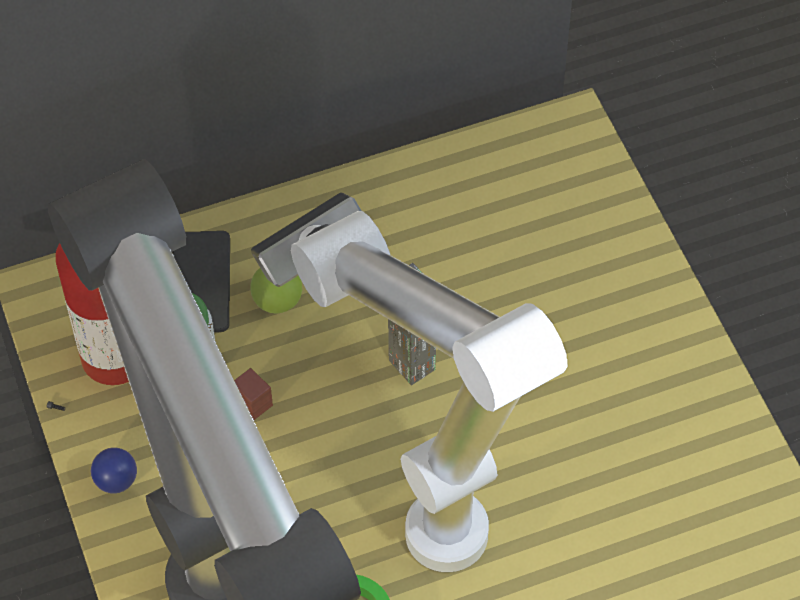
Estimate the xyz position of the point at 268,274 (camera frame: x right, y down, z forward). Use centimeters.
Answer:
(-15.1, -2.9, 240.3)

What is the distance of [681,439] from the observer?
263.1 centimetres

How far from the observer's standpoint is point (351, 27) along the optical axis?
9.215 ft

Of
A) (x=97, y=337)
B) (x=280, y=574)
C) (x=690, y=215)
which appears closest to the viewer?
(x=280, y=574)

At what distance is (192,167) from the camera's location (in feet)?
9.61

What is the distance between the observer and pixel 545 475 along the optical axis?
2604 millimetres

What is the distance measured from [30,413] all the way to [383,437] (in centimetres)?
86.1

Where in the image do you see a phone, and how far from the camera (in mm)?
[208, 272], 2762 mm

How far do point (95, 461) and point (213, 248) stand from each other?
0.37 meters

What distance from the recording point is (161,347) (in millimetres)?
1973

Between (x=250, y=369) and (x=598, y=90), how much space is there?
1324 millimetres

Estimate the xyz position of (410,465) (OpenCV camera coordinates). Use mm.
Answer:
(12, 189, 2391)

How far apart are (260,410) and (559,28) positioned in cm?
74.5

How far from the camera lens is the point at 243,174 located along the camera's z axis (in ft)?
9.80

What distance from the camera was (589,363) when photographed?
8.833ft

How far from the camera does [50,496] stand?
3.31 meters

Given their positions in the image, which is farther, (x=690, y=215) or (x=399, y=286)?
(x=690, y=215)
